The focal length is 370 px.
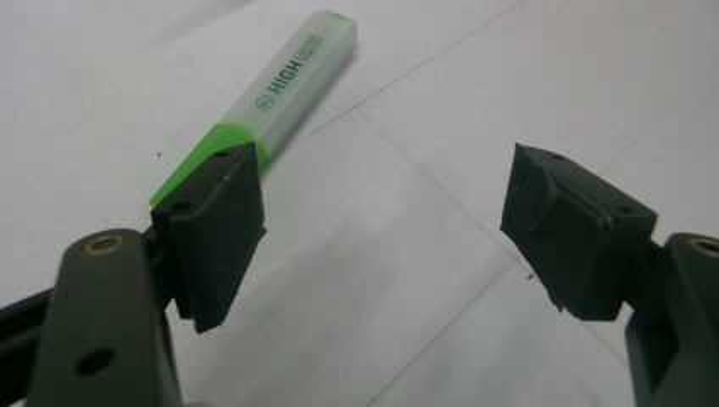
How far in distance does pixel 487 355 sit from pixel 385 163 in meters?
0.080

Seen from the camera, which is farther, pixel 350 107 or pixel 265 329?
pixel 350 107

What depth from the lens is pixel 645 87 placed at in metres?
0.175

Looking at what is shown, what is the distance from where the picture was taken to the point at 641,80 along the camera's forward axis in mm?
177

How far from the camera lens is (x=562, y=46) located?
0.610 feet

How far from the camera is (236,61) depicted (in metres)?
0.175

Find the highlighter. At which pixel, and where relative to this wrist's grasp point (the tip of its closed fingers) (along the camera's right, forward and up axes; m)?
(280, 94), offset (-0.037, 0.041, 0.040)

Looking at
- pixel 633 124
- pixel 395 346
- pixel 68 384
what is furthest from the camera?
pixel 633 124

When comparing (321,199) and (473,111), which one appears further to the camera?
(473,111)

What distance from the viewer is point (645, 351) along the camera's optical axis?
0.220ft

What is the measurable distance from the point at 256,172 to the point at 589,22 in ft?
0.645

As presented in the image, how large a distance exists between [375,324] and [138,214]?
9.7 cm

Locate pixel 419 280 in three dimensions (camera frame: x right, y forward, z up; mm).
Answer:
(21, 130, -27)

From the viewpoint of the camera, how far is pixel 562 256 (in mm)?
85

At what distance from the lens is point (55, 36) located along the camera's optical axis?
0.584 feet

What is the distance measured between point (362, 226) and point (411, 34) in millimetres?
109

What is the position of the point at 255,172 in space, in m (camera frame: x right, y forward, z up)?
(-0.030, 0.104, 0.009)

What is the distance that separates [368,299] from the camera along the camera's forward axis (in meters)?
0.127
